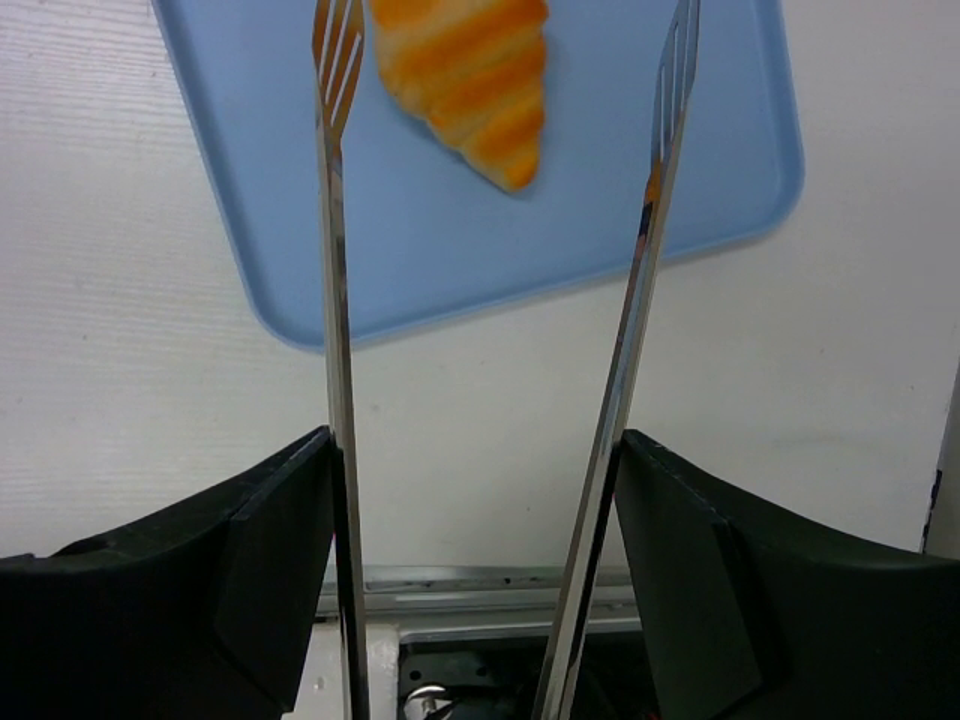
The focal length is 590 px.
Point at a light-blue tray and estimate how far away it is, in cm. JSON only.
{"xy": [441, 246], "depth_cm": 30.8}
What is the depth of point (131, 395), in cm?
29.6
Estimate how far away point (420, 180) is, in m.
0.300
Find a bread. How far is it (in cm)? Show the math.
Location: (461, 63)
Opposite edges: (393, 96), (543, 96)
Size in pixels = 543 − 393 = 150 px
Actual size ≈ 7.0 cm
Depth = focal length × actual size ÷ size in pixels = 590 × 7.0 ÷ 150 = 27.5 cm
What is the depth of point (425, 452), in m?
0.328
